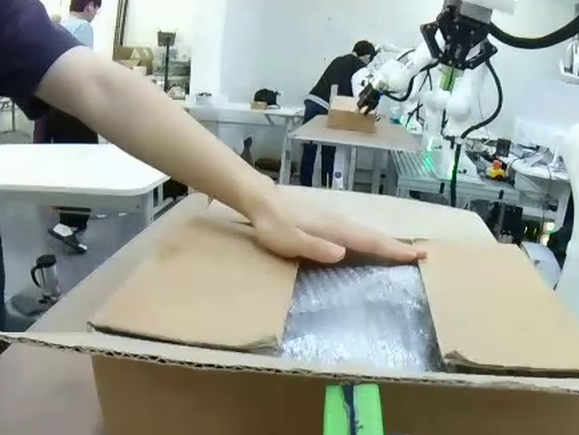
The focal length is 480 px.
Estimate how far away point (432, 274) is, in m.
0.413
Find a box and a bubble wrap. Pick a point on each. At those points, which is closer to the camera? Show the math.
Box: at (343, 115), depth ~ 243.1 cm
Bubble wrap: at (362, 315), depth ~ 35.1 cm
Comparison: 35.1 < 243.1
Answer: bubble wrap
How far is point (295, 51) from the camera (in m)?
4.912
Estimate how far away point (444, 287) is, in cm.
38.7
